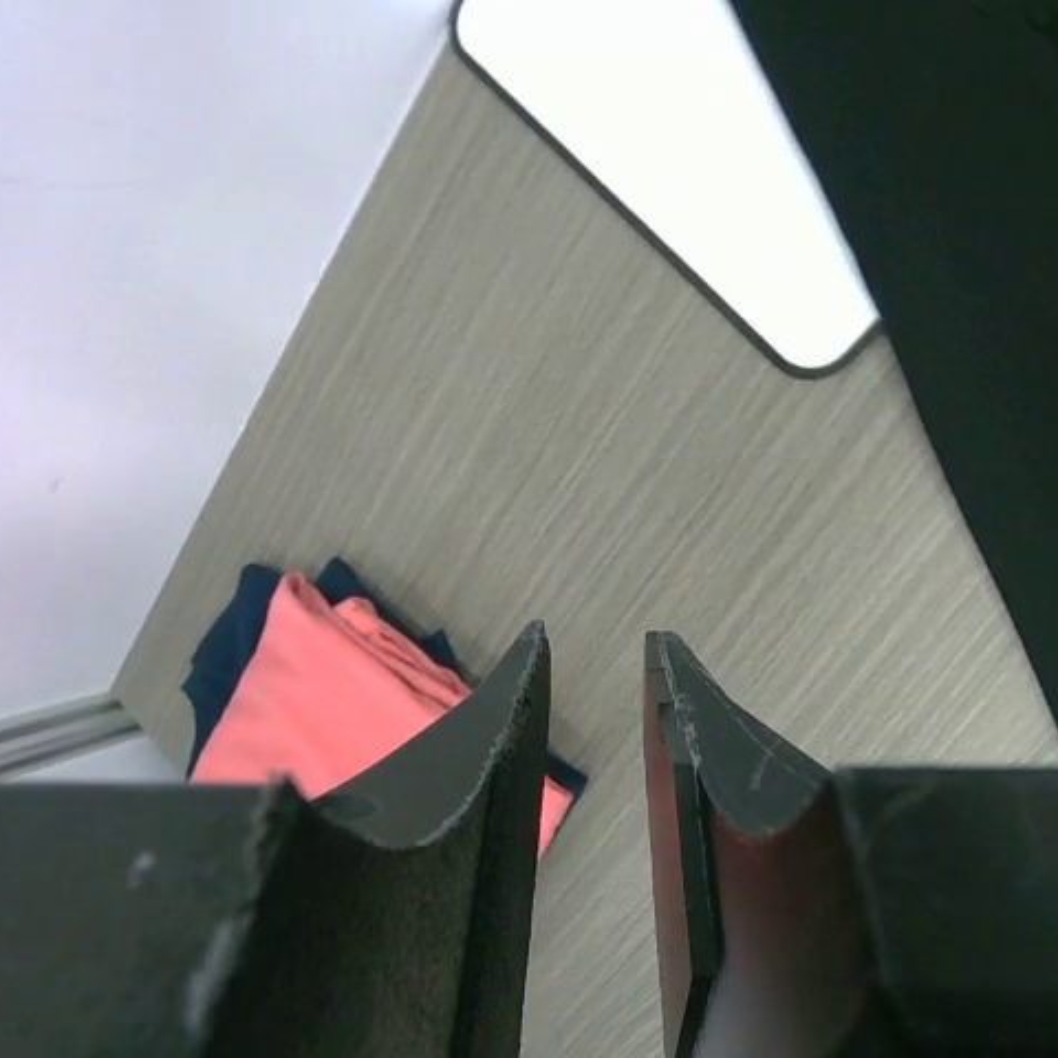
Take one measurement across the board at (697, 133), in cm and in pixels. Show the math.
Actual size ≈ 9.0 cm
Opposite edges: (626, 207), (760, 69)
Size in the image = √((760 − 626)² + (207 − 69)²) = 192 px
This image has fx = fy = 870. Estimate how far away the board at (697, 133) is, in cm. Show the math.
Distance from the camera = focal length × actual size / size in the image = 870 × 9.0 / 192 = 40.8 cm
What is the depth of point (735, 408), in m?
0.436
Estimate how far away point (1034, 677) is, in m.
0.391
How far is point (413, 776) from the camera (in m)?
0.083
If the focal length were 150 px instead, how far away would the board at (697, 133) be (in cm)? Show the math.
Distance from the camera = focal length × actual size / size in the image = 150 × 9.0 / 192 = 7.0 cm
